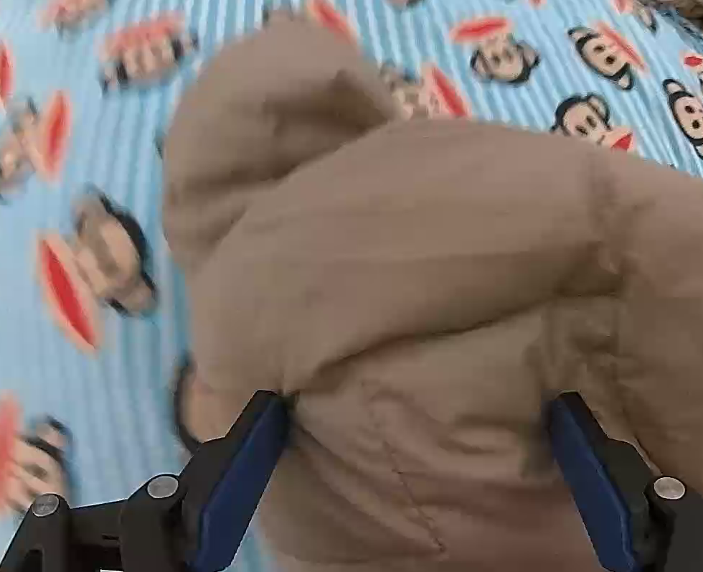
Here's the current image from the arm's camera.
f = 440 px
Is the spot at pixel column 519, row 64 further away from the camera than the spot at pixel column 390, row 472? True or false?
Answer: true
How far is the spot at pixel column 390, row 472 located from the spot at pixel column 432, row 456, in centimeters?
Answer: 1.2 cm
Camera distance of the spot at pixel column 475, row 39, in centimeters?
Answer: The spot at pixel column 475, row 39 sits about 31.1 cm away.
From this vantage point, how far off is the spot at pixel column 196, row 422, in centimeters?
Answer: About 18.3 cm.
I'm trying to figure out if the spot at pixel column 432, row 456 or the spot at pixel column 506, row 7 is closer to the camera. Which?
Answer: Going with the spot at pixel column 432, row 456.
How much distance separates the camera from the spot at pixel column 679, row 66, in centimeters?
Answer: Depth: 32.3 cm.
How much distance lies between the spot at pixel column 196, row 422 and the spot at pixel column 519, row 64, point to point, in centimeters?
Answer: Close to 34.4 cm.
